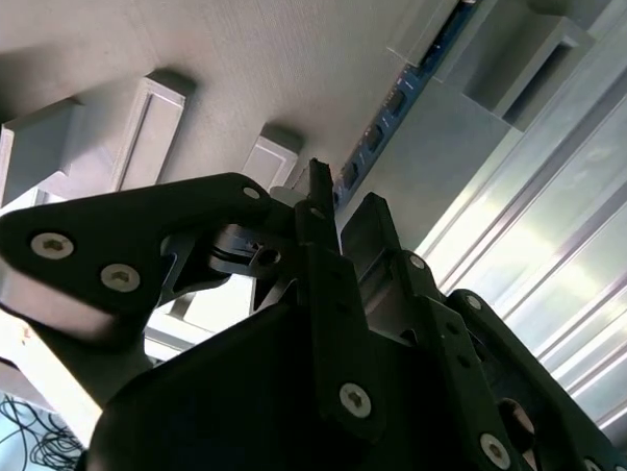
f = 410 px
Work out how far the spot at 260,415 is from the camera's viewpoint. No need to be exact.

6 cm

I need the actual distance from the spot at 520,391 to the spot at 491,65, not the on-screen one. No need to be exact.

12 cm

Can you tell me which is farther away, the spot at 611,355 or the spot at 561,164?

The spot at 611,355

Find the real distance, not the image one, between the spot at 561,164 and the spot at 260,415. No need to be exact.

18 cm

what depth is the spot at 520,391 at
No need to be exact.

10 cm

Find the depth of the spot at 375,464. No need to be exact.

6 cm

